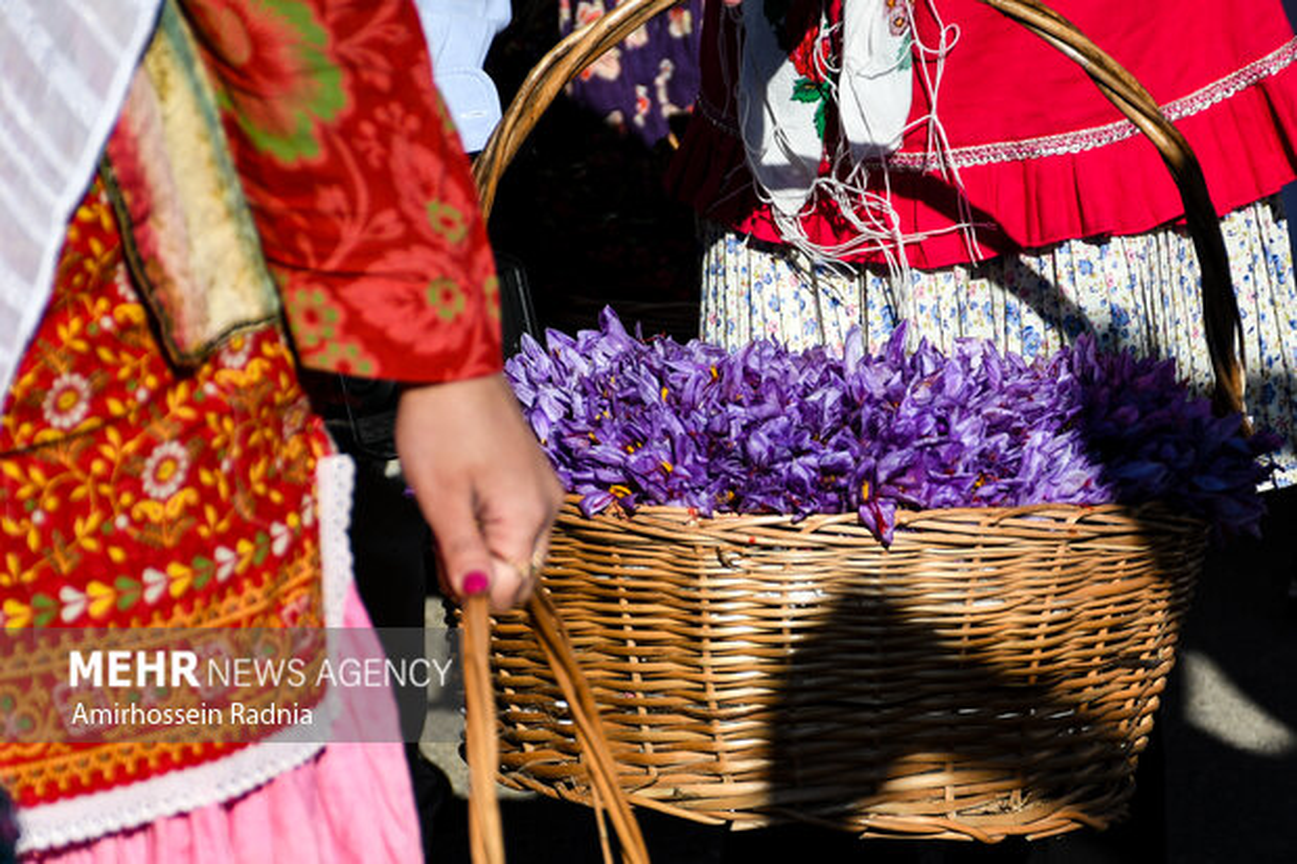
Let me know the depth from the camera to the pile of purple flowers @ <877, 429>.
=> Roughly 130.8 centimetres.
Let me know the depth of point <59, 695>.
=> Roughly 89.4 centimetres.
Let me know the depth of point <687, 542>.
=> Roughly 125.6 centimetres.
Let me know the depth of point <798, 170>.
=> Roughly 159.0 centimetres.
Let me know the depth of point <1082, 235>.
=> Roughly 157.5 centimetres.
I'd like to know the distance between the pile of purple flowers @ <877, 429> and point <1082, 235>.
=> Roughly 35.8 centimetres.
